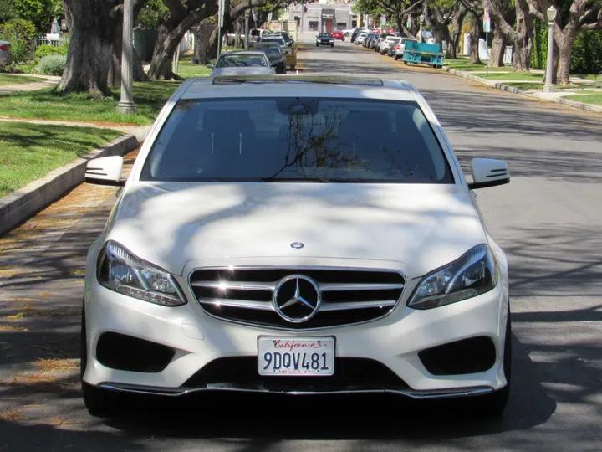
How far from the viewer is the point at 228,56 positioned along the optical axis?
30562 mm

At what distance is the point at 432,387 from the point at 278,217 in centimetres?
106

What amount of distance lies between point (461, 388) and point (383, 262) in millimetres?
656

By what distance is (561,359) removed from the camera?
19.3 ft

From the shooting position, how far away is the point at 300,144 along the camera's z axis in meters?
5.81

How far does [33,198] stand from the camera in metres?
11.0

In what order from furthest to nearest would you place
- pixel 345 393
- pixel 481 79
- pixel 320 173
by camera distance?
pixel 481 79 → pixel 320 173 → pixel 345 393

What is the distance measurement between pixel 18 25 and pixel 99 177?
125 ft

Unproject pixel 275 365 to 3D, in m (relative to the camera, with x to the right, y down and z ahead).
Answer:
(-0.11, 0.60, 4.32)

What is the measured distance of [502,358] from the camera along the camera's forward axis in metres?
4.54

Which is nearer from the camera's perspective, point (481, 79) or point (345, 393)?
point (345, 393)

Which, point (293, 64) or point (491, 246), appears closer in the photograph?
point (491, 246)

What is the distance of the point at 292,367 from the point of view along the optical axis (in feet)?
14.2

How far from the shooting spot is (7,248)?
29.9ft

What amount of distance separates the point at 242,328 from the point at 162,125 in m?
1.99

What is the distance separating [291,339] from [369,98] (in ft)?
7.45

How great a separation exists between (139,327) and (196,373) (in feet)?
1.03

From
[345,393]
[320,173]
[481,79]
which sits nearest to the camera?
[345,393]

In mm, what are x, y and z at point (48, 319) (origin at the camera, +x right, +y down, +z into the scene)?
(-1674, 617, 6680)

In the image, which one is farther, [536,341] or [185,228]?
[536,341]

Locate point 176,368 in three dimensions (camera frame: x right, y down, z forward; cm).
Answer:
(-54, 61, 434)

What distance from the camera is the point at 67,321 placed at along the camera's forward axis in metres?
6.63

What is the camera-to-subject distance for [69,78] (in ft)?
81.9
